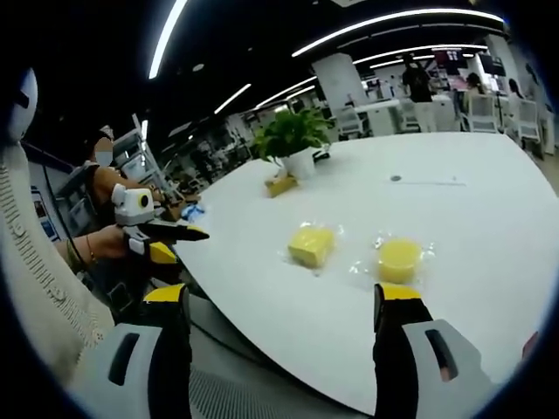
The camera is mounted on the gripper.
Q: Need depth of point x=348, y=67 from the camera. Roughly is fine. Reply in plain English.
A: Close to 3.8 m.
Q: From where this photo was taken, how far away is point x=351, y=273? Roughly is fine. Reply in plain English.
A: It's 0.3 m away.
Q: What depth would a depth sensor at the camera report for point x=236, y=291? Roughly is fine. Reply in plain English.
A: The depth is 0.4 m.
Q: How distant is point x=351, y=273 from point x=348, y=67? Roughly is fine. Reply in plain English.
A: ~5.7 m
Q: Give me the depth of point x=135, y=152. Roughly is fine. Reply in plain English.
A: About 2.1 m.
